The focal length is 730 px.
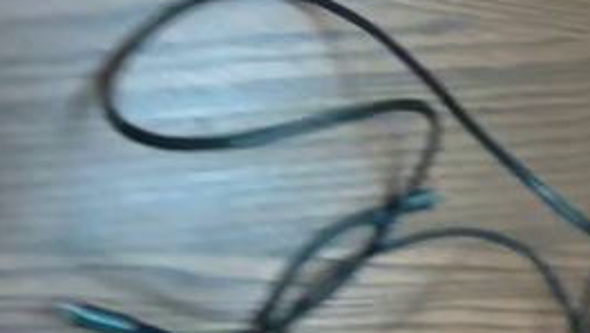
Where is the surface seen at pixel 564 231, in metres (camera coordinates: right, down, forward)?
(0.154, 0.037, 0.398)

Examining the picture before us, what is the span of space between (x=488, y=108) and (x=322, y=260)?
122 millimetres

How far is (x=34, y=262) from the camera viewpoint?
322mm

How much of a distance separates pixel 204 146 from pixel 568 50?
212 millimetres

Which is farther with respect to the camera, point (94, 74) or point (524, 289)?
point (524, 289)

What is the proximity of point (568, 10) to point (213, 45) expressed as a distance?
202 mm

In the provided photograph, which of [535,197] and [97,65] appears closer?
[97,65]

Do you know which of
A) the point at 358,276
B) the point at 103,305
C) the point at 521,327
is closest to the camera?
the point at 103,305

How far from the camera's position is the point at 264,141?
350mm

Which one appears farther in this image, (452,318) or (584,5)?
(584,5)

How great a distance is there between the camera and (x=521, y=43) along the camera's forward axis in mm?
393

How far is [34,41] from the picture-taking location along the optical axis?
0.326 meters

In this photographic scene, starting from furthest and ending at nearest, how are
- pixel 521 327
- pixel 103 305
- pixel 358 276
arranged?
pixel 521 327, pixel 358 276, pixel 103 305

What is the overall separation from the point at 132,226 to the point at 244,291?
0.186 feet

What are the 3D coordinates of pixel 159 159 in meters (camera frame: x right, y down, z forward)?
(-0.057, -0.002, 0.337)

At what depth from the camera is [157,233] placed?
33.6 centimetres

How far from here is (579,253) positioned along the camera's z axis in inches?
15.80

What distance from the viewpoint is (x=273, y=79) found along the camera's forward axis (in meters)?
0.353

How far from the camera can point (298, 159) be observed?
1.164 ft

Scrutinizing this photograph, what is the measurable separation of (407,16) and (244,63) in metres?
0.088

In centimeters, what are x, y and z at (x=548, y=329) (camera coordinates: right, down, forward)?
(14.4, 9.3, 39.3)

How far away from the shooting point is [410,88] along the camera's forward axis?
372mm

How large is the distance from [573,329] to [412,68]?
179mm
